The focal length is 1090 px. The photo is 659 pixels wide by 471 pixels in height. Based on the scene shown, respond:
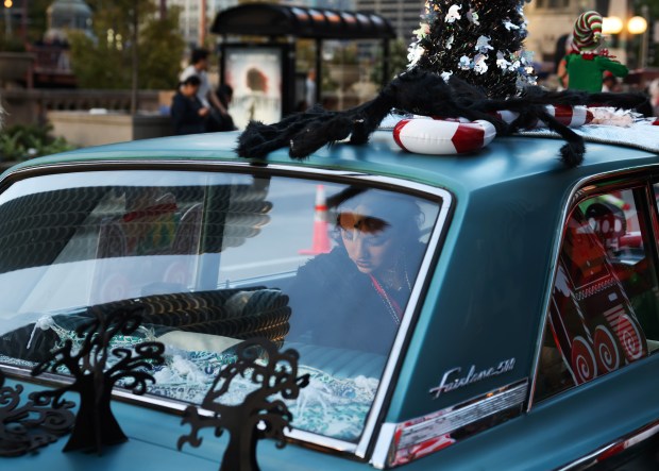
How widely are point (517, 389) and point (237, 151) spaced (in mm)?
932

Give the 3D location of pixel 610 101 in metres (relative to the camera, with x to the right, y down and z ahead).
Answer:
(0.86, -0.41, 3.34)

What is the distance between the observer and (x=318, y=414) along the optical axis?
2.26m

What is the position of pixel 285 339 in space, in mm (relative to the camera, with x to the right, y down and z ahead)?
(-107, 253, 2641)

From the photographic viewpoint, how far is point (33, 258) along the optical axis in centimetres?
307

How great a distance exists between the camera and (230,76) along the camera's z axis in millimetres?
19406

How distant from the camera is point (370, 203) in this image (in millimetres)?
2545

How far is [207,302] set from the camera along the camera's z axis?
3.00m

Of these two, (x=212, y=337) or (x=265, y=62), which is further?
(x=265, y=62)

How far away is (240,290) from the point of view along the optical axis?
3.06 metres

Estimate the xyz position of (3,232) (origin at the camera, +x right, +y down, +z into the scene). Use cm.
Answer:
(-92, -1, 306)

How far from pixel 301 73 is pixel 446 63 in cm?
1727

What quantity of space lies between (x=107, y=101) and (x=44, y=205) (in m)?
21.4

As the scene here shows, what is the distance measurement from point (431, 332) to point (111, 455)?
68 cm

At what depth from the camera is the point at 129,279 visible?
2.99 meters

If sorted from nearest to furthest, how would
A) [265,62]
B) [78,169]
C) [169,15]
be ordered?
[78,169] → [265,62] → [169,15]

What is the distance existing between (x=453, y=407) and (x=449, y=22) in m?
1.92

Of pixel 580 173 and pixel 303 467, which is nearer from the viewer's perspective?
pixel 303 467

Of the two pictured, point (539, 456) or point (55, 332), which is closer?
point (539, 456)

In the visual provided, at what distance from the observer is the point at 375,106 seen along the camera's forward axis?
2.75 m

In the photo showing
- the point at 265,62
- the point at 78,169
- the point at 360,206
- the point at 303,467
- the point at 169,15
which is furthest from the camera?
the point at 169,15

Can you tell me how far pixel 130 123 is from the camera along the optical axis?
17.9 metres

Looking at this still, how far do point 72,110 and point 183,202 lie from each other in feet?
67.9
